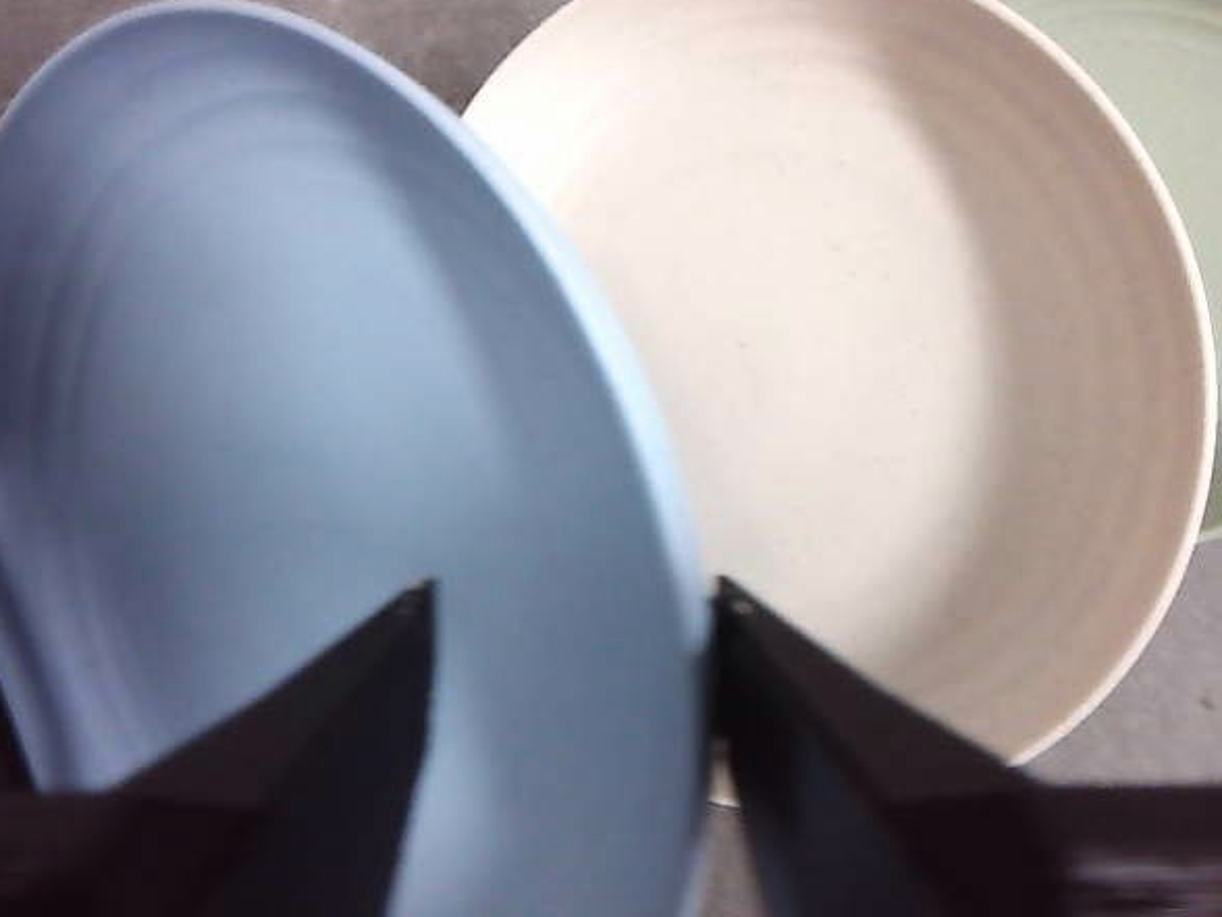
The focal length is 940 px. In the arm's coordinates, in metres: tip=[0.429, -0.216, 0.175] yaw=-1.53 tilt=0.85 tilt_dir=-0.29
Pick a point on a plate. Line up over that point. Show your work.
Plate: pixel (886, 250)
Spot straight below the gripper: (535, 633)
Offset right in the image ≈ 0.086 m
Offset up in the image ≈ 0.098 m
Image right, in the arm's axes = (cos(yaw), sin(yaw)) = (cos(-1.53), sin(-1.53)) = (0.041, -0.999)
Image up, in the arm's axes = (-sin(yaw), cos(yaw)) = (0.999, 0.041)
Move = offset right × image right + offset up × image up = 0.086 × (0.041, -0.999) + 0.098 × (0.999, 0.041) = (0.101, -0.082) m
New position = tip + move = (0.429, -0.216) + (0.101, -0.082) = (0.530, -0.298) m
Distance to move = √(0.101² + (-0.082)²) = 0.130 m
Lined up before moving (within 0.02 m)? 0.130 ≥ 0.02, so no
